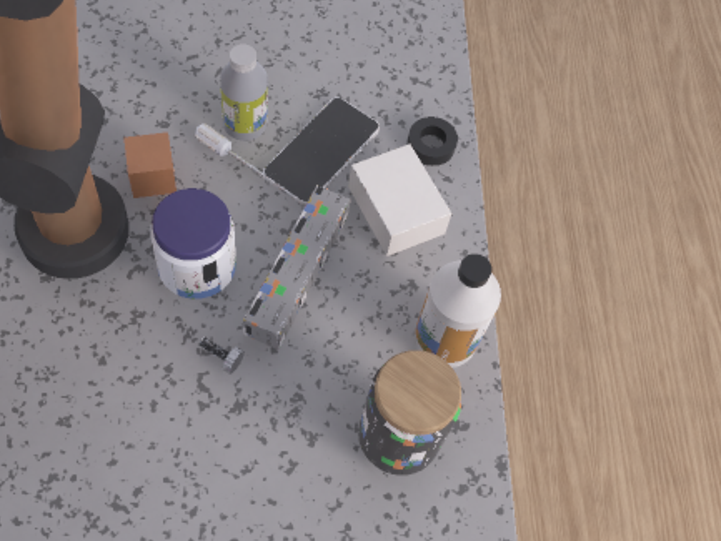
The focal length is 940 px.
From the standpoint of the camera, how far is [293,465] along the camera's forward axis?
0.957m

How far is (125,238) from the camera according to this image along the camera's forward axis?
1047 millimetres

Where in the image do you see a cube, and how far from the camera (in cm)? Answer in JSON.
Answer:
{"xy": [150, 165], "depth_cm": 104.9}

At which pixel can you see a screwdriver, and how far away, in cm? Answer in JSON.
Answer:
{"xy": [218, 143], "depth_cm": 110.8}

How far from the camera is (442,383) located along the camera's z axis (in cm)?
86.3

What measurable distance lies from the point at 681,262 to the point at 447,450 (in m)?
1.422

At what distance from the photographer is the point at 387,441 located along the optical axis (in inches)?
34.72

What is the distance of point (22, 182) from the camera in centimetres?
87.4

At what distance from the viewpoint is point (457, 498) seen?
3.141ft

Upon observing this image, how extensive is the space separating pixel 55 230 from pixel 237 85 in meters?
0.259

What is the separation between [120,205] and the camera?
1.040 metres

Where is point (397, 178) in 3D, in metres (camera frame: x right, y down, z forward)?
(0.041, -0.104, 1.075)

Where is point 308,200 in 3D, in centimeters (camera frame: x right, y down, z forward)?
(-5.8, -7.9, 106.0)

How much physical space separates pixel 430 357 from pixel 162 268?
312 mm

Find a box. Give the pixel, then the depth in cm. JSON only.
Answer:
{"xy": [297, 267], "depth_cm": 101.9}

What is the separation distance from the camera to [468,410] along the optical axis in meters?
1.003
